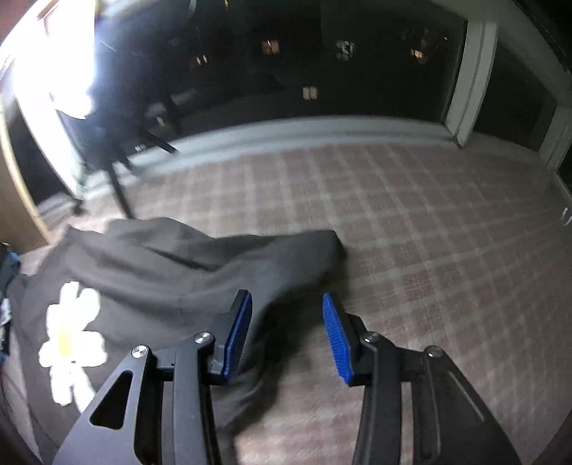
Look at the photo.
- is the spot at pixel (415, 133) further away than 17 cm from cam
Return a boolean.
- True
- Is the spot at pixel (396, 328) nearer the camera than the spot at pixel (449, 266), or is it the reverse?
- The spot at pixel (396, 328) sits closer.
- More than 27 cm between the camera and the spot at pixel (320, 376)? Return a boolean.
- False
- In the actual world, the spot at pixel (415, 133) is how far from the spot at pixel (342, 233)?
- Somewhere around 33.3 cm.
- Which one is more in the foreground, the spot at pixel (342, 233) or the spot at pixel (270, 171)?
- It looks like the spot at pixel (342, 233) is nearer.
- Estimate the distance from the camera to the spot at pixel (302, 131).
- Close to 37.2 cm.
